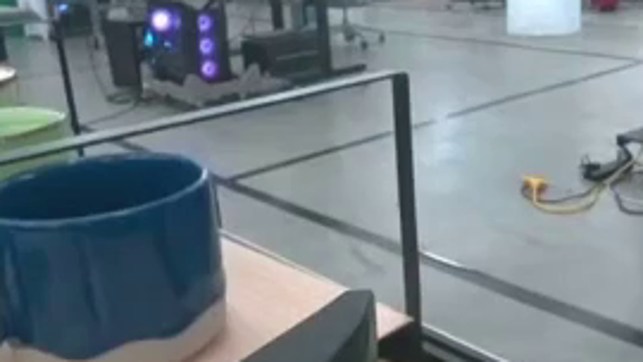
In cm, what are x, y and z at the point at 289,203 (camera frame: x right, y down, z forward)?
(-11.9, 9.6, 334.0)

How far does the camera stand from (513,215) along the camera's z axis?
2.939 metres

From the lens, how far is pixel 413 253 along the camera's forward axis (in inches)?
16.00

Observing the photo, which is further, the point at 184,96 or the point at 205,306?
the point at 184,96

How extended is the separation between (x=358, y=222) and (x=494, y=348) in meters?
1.069

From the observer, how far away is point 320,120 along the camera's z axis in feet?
14.781

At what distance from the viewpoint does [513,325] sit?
2.176 metres

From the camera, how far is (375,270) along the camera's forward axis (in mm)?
2637

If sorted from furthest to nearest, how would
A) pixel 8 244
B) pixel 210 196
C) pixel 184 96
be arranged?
pixel 184 96
pixel 210 196
pixel 8 244

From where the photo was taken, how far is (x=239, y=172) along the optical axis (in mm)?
3787

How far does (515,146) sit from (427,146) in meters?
0.443

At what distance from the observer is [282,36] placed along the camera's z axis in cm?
488.9

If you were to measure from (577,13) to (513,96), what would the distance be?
46.65 inches

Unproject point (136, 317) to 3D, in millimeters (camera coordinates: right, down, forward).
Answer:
(-83, 64, 382)

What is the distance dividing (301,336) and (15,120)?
1.382ft

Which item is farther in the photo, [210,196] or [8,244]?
[210,196]

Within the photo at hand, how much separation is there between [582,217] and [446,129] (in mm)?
1354

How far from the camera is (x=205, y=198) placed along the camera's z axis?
39.5 centimetres

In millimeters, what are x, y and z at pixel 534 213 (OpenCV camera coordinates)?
(837, 127, 2942)

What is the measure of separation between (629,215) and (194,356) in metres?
2.717

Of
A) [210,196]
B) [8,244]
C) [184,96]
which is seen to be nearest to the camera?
[8,244]

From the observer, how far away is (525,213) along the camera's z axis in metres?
2.952

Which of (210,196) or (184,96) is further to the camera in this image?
(184,96)
